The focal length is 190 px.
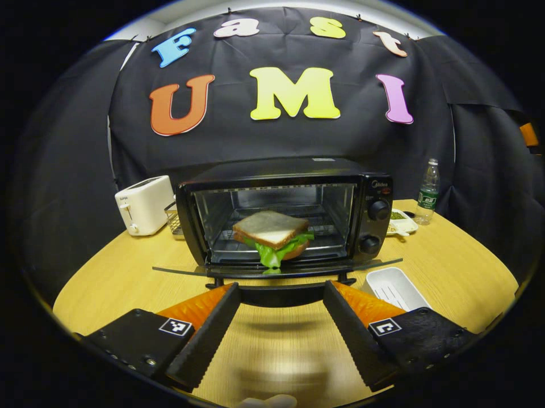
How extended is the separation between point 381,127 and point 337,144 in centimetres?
22.0

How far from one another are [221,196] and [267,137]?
34.7 cm

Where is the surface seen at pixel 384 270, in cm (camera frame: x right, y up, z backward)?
(17.1, -11.6, -22.3)

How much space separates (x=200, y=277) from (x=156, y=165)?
0.577 meters

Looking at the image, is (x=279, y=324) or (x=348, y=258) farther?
(x=348, y=258)

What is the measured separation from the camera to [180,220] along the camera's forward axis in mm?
251

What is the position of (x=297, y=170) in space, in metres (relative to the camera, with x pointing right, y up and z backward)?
(0.034, 0.052, -0.243)

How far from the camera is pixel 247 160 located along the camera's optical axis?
2.007 feet

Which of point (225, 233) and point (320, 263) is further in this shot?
point (225, 233)

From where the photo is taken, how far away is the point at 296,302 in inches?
5.23

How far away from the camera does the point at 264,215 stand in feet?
1.080

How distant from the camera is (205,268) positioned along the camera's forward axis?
0.942 feet

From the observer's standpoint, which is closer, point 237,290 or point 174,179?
point 237,290

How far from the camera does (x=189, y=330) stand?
6.2cm

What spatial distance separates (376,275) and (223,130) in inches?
25.49

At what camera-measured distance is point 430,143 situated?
0.543m

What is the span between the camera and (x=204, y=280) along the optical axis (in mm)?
284
